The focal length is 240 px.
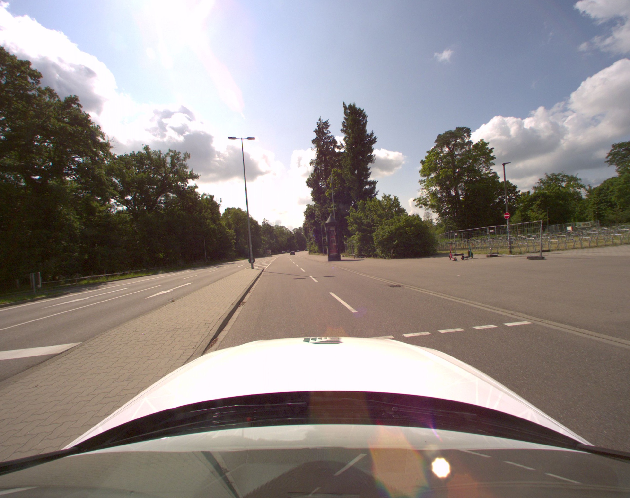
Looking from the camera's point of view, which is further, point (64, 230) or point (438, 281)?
point (64, 230)

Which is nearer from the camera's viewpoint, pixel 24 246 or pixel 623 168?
pixel 24 246

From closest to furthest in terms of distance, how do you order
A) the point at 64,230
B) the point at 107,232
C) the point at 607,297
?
the point at 607,297, the point at 64,230, the point at 107,232

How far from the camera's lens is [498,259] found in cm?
1399

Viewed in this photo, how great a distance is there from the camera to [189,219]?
44644mm

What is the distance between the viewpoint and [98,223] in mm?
29867

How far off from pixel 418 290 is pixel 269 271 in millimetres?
13323

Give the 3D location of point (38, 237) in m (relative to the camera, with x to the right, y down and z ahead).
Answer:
(-25.18, -0.88, 21.09)

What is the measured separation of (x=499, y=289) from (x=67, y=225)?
36335mm

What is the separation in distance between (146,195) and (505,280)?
168 ft

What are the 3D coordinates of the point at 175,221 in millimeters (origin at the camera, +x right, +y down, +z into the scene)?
(-25283, -4602, 41502)

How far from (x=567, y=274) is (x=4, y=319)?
18749mm

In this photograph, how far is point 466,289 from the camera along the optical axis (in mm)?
7634

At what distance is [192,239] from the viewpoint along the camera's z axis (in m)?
52.6

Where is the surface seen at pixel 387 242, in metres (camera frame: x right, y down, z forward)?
(6.57, -0.51, 22.78)

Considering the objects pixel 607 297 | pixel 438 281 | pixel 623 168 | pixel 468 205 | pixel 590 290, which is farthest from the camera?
pixel 623 168

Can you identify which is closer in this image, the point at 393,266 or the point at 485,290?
the point at 485,290

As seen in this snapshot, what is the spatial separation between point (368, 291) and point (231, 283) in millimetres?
7001

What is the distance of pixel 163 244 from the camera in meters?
39.7

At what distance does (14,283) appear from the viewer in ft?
63.7

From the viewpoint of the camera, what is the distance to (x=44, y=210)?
78.5ft

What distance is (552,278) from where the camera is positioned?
25.8ft

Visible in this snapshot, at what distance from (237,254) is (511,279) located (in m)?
77.2
